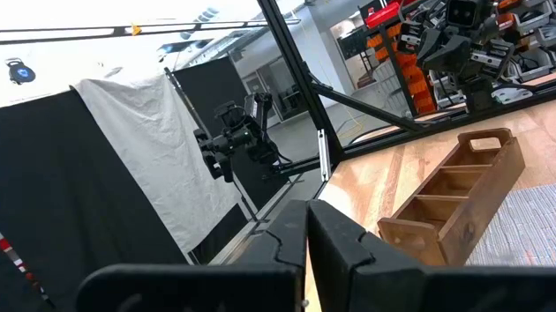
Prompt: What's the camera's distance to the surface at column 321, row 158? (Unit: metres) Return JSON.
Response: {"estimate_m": 0.739}

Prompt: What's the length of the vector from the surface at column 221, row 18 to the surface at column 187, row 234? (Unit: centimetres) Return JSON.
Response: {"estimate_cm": 311.9}

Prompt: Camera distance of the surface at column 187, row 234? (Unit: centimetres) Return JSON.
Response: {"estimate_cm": 174.2}

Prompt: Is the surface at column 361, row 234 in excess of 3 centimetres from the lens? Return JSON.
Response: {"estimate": true}

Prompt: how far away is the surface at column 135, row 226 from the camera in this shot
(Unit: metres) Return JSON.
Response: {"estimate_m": 1.500}

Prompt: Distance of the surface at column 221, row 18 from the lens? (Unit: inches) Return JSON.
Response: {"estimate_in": 150.3}

